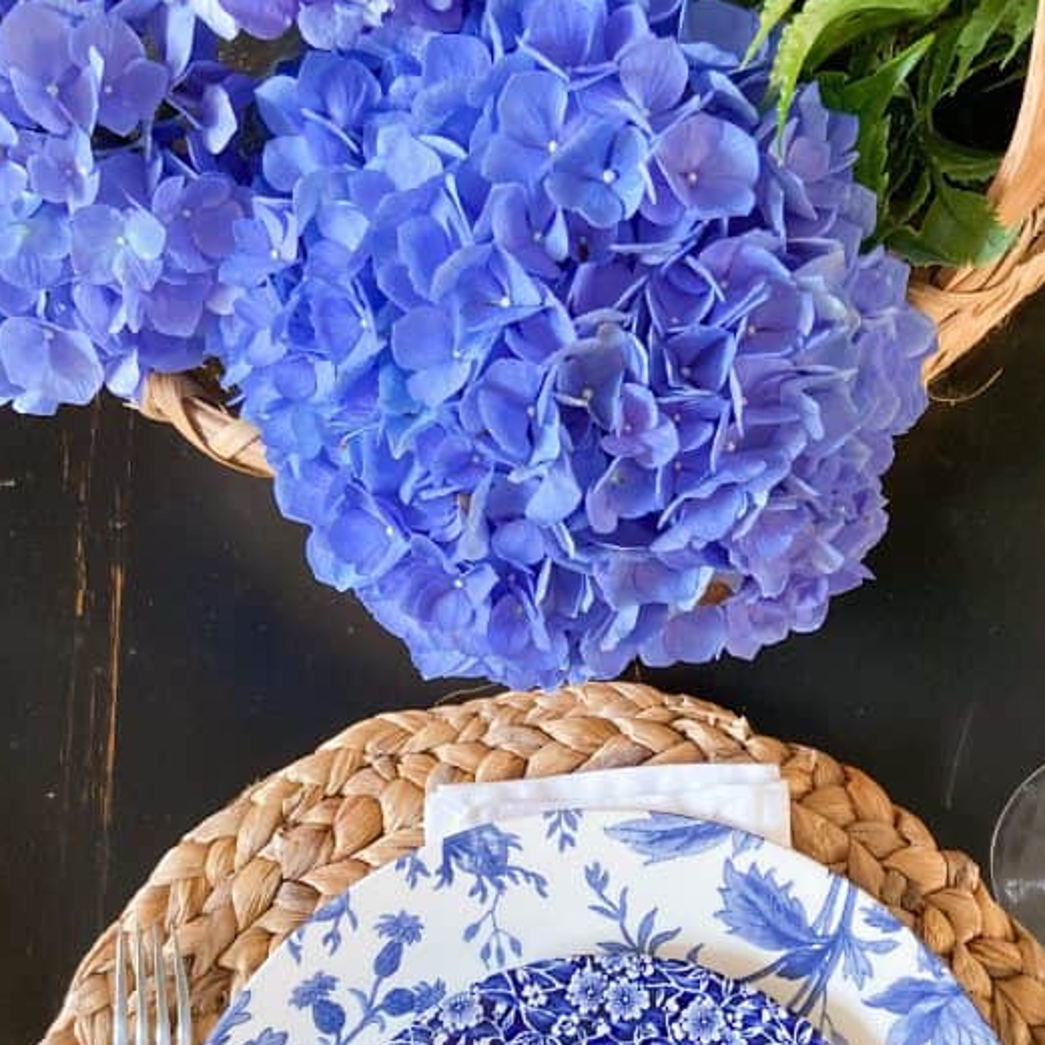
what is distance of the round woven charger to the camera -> Roughly 78 cm.
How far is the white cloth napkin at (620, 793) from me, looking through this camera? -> It's about 78 cm away.
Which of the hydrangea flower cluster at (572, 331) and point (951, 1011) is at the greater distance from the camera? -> Point (951, 1011) is farther.
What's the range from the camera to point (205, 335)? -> Depth: 65 cm.
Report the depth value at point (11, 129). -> Roughly 60 cm.
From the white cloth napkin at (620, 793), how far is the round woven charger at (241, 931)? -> ~12 cm
